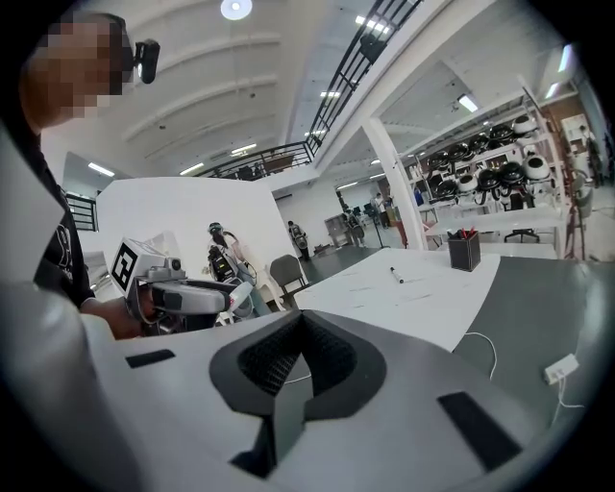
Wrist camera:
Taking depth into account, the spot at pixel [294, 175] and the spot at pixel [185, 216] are 3.046 m apart.
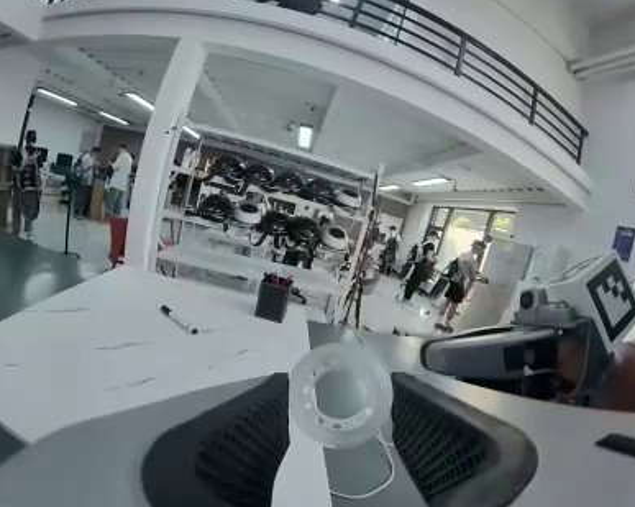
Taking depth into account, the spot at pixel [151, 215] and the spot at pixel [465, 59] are 3.812 m apart.
